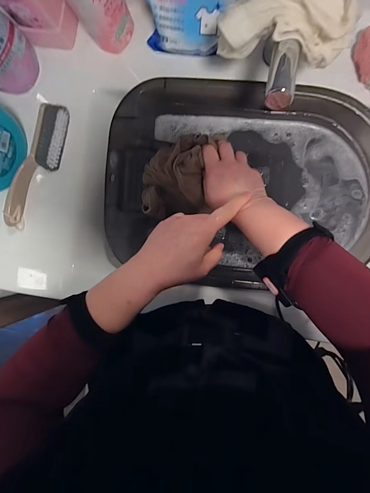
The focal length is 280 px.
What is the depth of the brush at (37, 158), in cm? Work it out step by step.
Opposite edges: (61, 105), (15, 228)
Actual size across the view ≈ 22.1 cm
Size in the image = sqrt((61 - 15)^2 + (228 - 105)^2) = 131 px
Distance = focal length * actual size / size in the image = 280 * 22.1 / 131 = 47.2 cm
